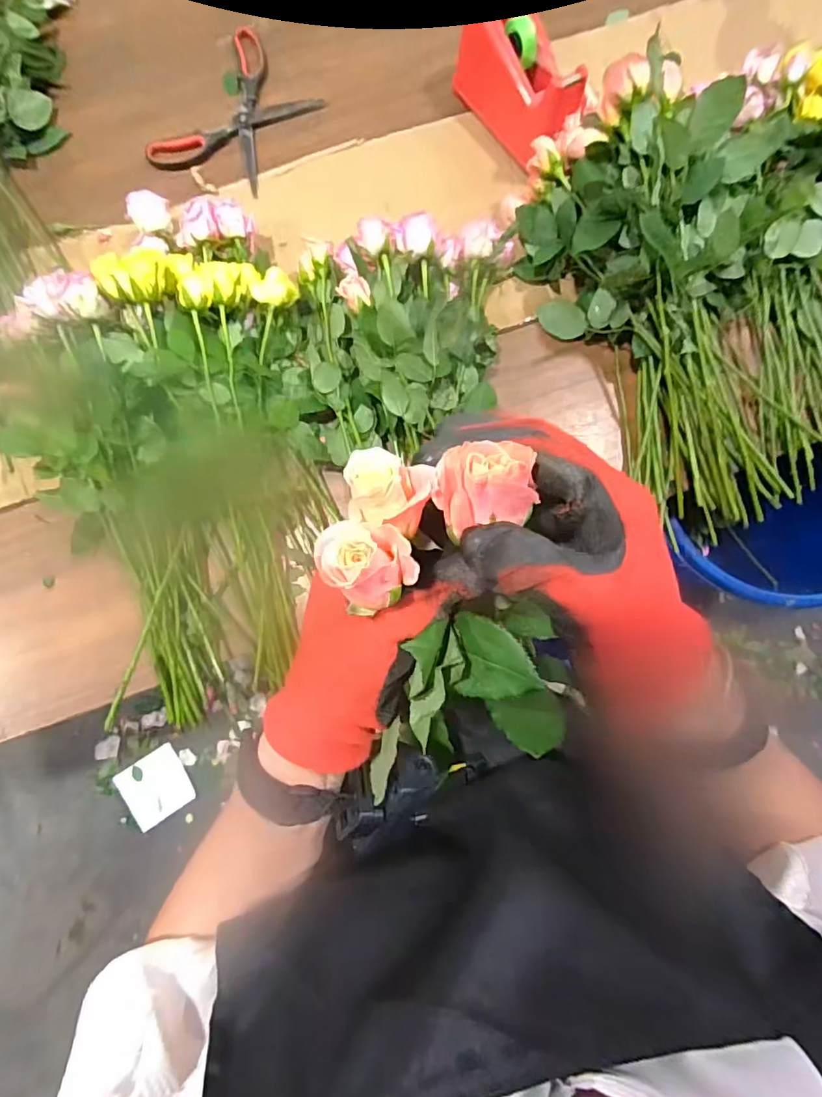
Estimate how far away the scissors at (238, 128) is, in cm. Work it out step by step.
Edges: (255, 30), (150, 166)
True span parallel to the image plane ≈ 22.9 cm
Span in pixels = √((255 − 150)² + (166 − 30)²) = 172 px
Focal length ≈ 510 px
Depth = focal length × true span ÷ span in pixels = 510 × 22.9 ÷ 172 = 67.9 cm
